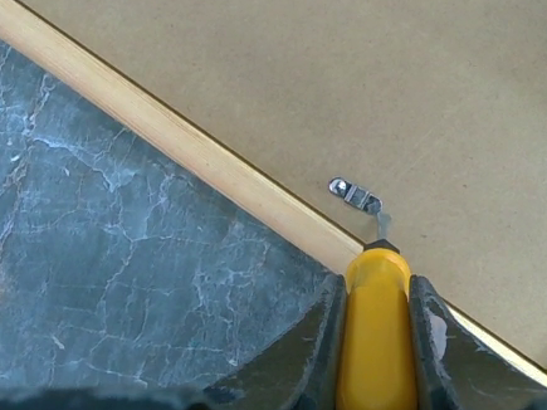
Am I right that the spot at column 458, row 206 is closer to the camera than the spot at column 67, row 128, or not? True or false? True.
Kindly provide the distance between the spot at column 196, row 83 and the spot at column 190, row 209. ~5.2 cm.
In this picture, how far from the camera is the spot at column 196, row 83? ~23.5 cm.
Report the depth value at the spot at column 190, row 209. ~24.2 cm.
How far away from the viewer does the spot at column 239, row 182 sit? ~21.9 cm.
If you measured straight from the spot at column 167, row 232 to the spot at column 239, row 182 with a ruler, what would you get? ~4.3 cm.
